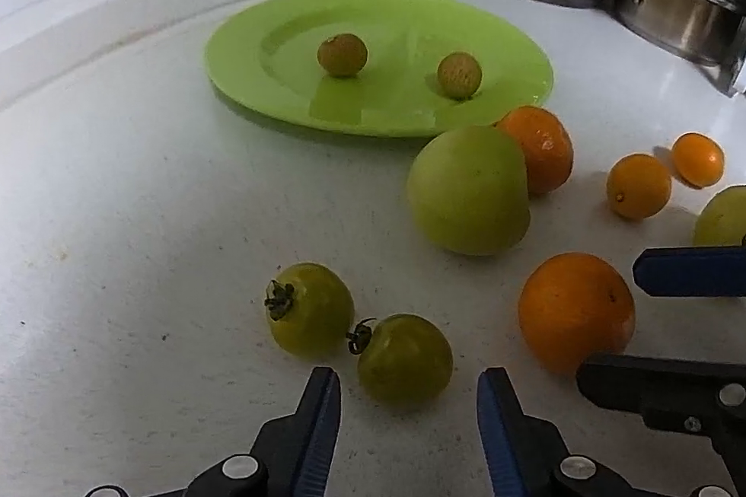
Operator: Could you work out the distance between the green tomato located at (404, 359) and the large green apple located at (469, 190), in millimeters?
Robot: approximately 63 millimeters
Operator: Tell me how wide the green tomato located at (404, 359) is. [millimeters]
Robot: approximately 27 millimeters
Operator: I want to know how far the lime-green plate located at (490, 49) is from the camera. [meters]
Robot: approximately 0.302 meters
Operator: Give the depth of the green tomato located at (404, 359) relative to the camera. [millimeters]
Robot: approximately 131 millimeters
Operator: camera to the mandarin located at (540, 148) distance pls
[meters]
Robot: approximately 0.195 meters
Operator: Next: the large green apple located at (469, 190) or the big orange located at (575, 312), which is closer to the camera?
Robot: the big orange
